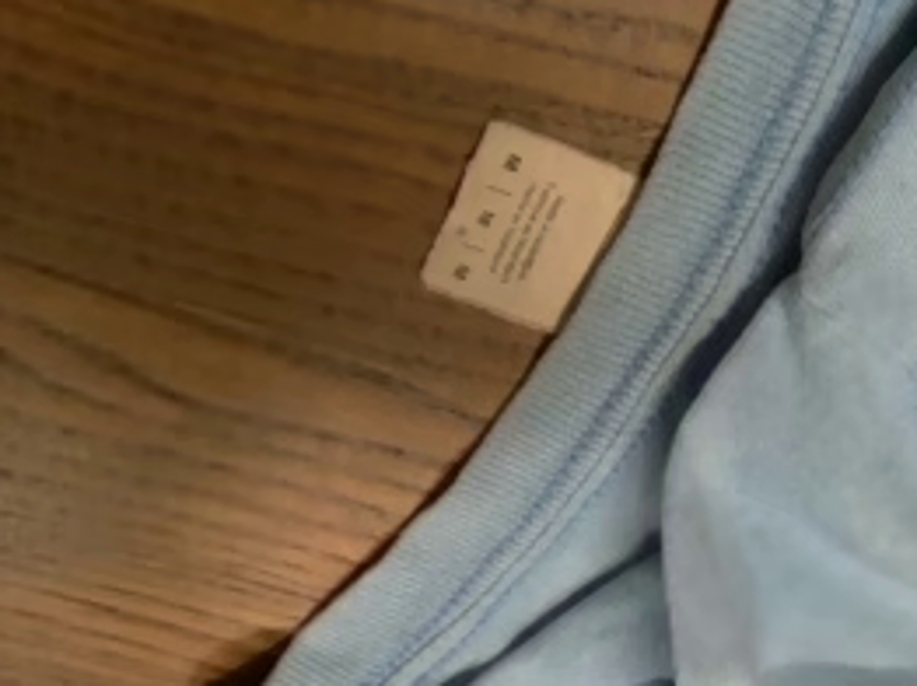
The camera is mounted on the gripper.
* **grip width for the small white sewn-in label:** 2.2cm
